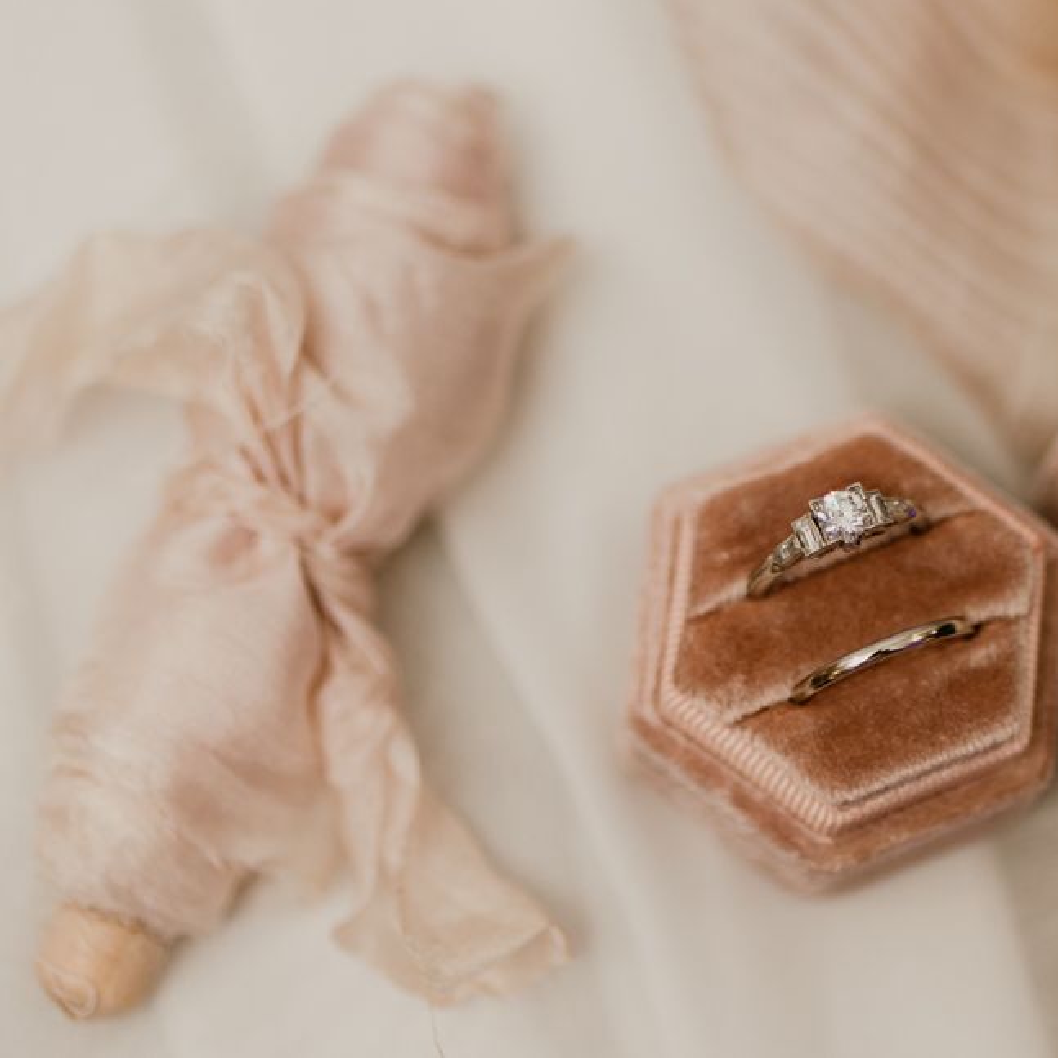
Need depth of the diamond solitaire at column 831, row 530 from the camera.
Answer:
19.0 cm
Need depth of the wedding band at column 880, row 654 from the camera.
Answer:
19.1 cm
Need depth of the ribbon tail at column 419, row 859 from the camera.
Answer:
20.4 cm
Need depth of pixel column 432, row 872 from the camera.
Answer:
20.4 cm
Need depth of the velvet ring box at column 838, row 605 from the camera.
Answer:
19.9 cm
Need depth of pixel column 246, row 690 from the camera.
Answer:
19.6 cm
